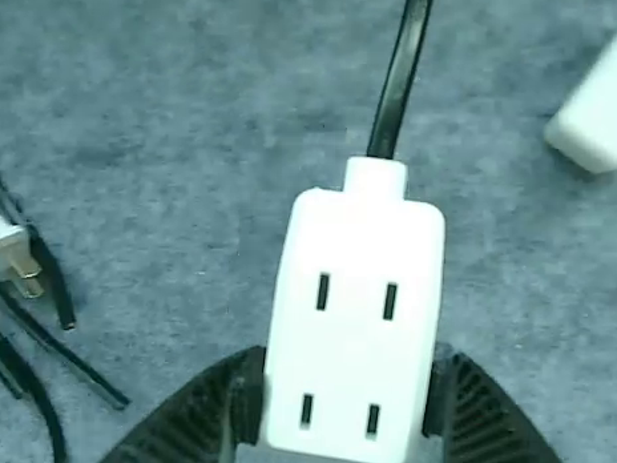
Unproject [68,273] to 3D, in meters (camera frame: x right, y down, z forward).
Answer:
(-0.092, 0.016, 0.236)

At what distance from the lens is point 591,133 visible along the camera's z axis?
15.4 centimetres

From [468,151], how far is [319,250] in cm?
8.8

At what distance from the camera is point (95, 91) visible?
0.232 metres

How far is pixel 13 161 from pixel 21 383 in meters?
0.087

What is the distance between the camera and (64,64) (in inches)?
9.28

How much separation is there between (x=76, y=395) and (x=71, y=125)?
104 millimetres

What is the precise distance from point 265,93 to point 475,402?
0.138m

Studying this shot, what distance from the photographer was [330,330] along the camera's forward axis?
0.122 metres

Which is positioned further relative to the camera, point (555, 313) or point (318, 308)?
point (555, 313)

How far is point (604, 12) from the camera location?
0.593ft

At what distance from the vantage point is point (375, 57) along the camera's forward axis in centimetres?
20.1

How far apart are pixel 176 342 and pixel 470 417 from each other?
0.142 metres

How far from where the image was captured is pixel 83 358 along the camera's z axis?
0.770 ft

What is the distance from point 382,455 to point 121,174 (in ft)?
0.509

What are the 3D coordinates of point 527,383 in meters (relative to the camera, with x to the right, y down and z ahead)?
(0.070, 0.049, 0.186)

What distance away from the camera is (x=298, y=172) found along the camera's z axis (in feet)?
0.684

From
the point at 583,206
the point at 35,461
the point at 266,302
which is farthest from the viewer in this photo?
the point at 35,461

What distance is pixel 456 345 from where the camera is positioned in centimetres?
19.3

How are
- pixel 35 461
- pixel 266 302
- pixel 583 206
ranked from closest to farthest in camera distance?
1. pixel 583 206
2. pixel 266 302
3. pixel 35 461

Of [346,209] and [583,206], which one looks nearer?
[346,209]

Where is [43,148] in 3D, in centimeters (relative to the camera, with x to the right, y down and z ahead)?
(-10.2, -3.2, 23.9)

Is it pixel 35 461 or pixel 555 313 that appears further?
pixel 35 461
